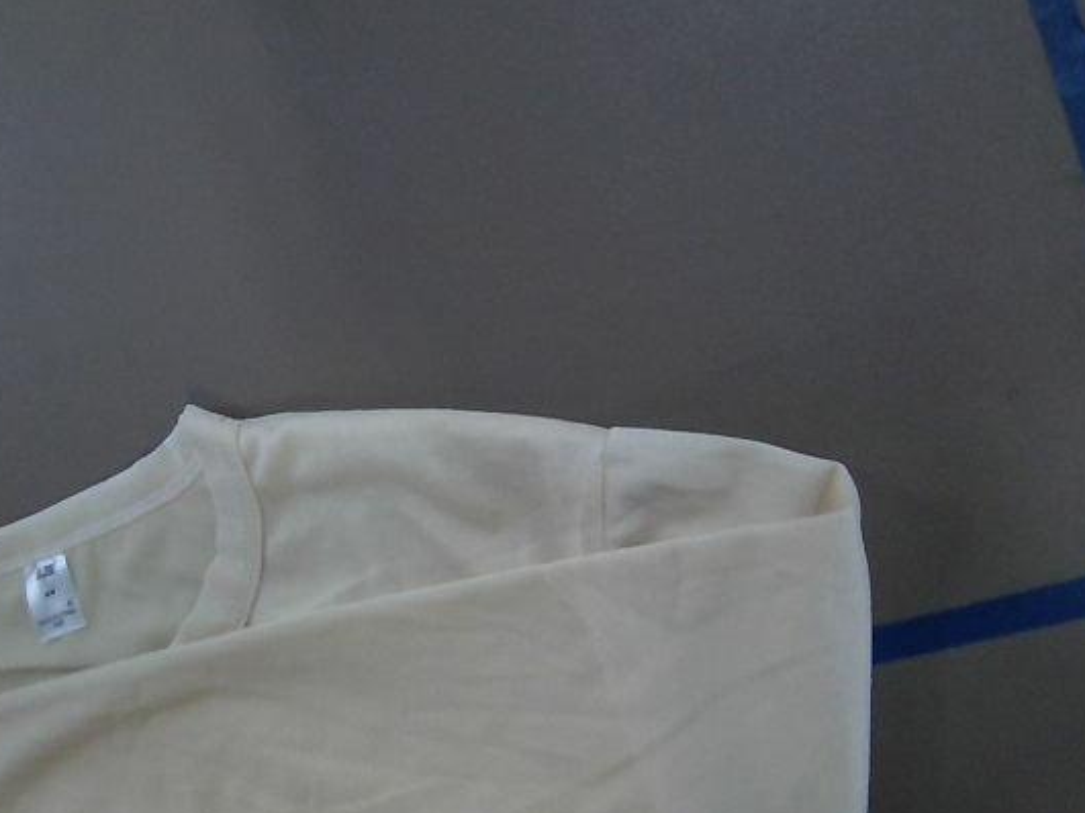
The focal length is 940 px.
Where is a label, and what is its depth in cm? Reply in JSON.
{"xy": [52, 591], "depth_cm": 31.9}
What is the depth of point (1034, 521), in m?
0.23
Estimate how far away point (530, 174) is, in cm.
25.8
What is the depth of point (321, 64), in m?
0.27
